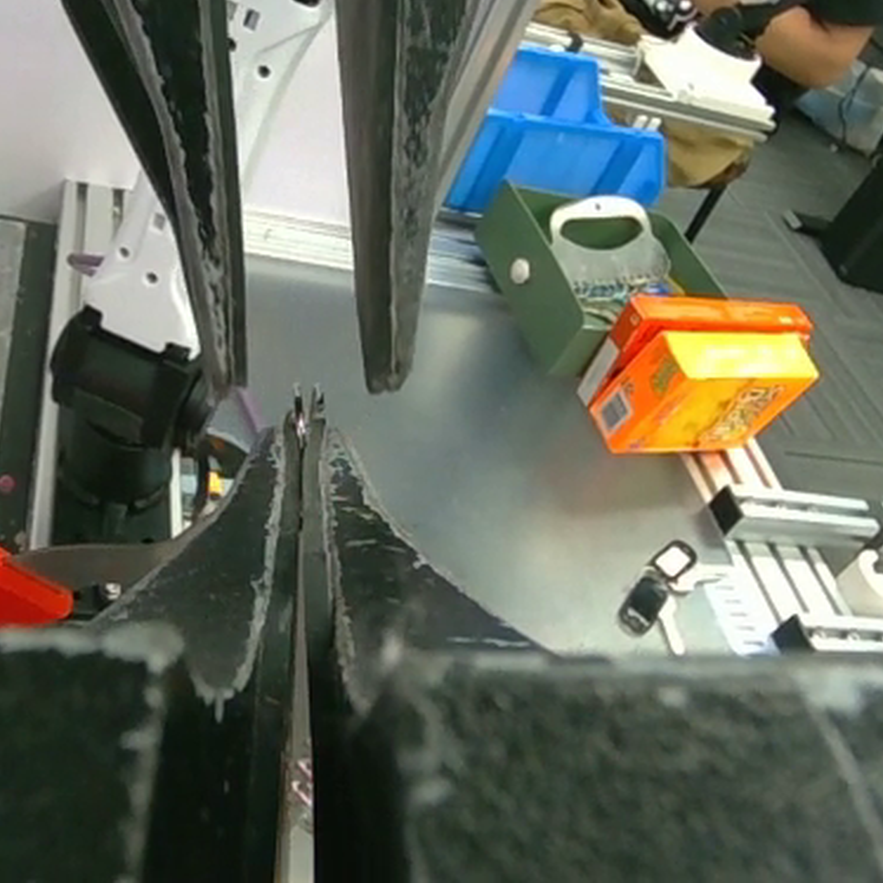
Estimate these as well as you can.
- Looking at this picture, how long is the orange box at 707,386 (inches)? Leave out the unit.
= 6.0
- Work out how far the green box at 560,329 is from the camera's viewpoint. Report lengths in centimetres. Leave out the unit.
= 82.5
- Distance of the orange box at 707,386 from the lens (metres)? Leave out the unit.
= 0.744
